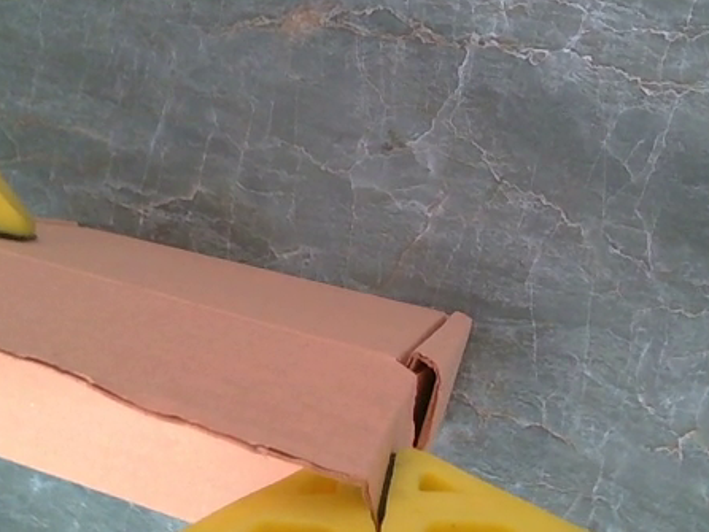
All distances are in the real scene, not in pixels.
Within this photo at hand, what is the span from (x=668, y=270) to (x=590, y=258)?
25mm

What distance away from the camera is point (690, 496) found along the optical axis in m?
0.19

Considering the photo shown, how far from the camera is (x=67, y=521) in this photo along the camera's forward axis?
23.7 centimetres

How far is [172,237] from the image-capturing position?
0.23 m

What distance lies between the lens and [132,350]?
0.339ft

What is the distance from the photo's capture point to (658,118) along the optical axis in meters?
0.20

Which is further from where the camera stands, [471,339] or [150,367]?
[471,339]

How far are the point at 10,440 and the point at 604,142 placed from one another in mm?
184

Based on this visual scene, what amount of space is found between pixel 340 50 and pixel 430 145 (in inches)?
1.89

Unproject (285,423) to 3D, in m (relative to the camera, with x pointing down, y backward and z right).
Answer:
(0.022, -0.087, -0.010)

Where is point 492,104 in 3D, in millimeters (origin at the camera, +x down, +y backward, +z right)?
(-56, -210, 47)

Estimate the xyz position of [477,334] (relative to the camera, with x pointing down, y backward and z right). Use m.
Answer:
(0.023, -0.208, 0.042)

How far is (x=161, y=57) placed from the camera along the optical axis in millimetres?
236

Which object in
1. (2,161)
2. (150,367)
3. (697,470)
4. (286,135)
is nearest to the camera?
(150,367)

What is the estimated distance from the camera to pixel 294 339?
108mm

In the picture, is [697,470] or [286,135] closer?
[697,470]

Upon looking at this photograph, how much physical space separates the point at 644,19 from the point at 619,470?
0.15 meters

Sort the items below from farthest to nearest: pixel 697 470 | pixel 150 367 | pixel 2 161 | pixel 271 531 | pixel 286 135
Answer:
pixel 2 161, pixel 286 135, pixel 697 470, pixel 150 367, pixel 271 531

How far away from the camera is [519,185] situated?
0.679ft

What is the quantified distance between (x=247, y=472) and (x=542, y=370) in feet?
0.46

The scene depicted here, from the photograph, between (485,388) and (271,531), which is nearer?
(271,531)

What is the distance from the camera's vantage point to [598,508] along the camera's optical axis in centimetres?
19.8

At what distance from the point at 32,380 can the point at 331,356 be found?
0.05 metres
